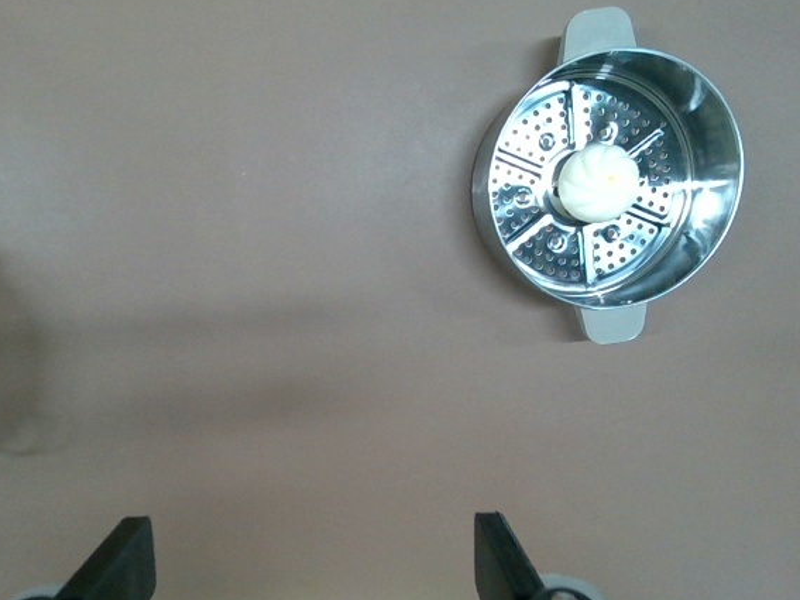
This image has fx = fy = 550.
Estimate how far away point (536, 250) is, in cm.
59.8
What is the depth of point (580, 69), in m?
0.522
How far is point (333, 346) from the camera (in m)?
0.619
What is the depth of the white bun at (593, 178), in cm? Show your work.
Physical size ≈ 7.5 cm
Opposite edges: (571, 156), (624, 209)
Size in the image = √((624 − 571)² + (209 − 156)²) = 75 px
Depth = focal length × physical size ÷ size in the image = 550 × 7.5 ÷ 75 = 55.0 cm
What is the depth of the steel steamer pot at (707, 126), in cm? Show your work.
Physical size ≈ 24.6 cm
Opposite edges: (515, 104), (710, 256)
Size in the image = √((710 − 515)² + (256 − 104)²) = 247 px
Depth = focal length × physical size ÷ size in the image = 550 × 24.6 ÷ 247 = 54.8 cm
